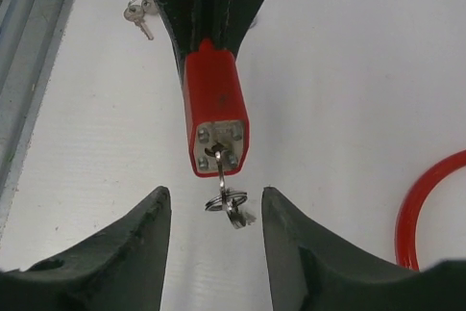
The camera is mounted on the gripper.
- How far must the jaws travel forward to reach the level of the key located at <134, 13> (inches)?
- 9.8 inches along the approach axis.
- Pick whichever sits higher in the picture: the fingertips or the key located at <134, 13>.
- The key located at <134, 13> is higher in the picture.
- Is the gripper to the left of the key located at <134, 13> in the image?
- No
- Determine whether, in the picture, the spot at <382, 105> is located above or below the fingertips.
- In the picture, the spot at <382, 105> is above the fingertips.
